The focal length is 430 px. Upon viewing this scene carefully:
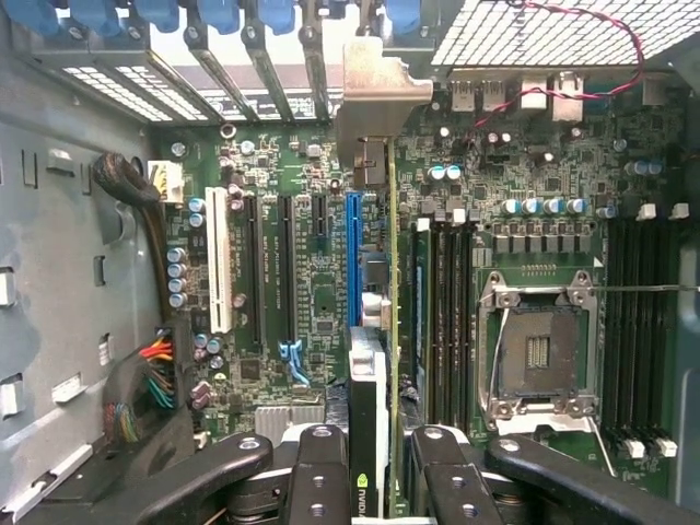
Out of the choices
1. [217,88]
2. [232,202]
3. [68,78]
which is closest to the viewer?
[68,78]

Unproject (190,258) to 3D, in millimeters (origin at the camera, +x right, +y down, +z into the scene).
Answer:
(-97, -5, 264)

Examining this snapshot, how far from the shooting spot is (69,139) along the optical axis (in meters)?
0.18

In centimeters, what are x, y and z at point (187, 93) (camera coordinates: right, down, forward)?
(-7.6, -8.2, 20.1)

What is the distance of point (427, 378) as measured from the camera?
248mm

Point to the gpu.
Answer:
(369, 422)

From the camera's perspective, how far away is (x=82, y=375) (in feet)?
0.62

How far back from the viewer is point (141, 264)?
24.9 cm

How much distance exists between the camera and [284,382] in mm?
272

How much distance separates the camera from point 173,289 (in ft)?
0.85

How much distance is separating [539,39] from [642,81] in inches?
3.54

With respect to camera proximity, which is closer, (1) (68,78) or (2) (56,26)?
(2) (56,26)

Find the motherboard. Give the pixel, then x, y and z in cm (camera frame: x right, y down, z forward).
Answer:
(284,176), at (-3.9, -5.5, 26.2)

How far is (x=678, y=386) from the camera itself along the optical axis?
27.3cm

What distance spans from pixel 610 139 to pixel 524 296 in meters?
0.11

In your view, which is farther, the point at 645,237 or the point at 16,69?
the point at 645,237

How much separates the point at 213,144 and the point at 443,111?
14.0 cm

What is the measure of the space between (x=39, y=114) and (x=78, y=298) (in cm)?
7.7

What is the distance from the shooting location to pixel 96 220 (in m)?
0.20
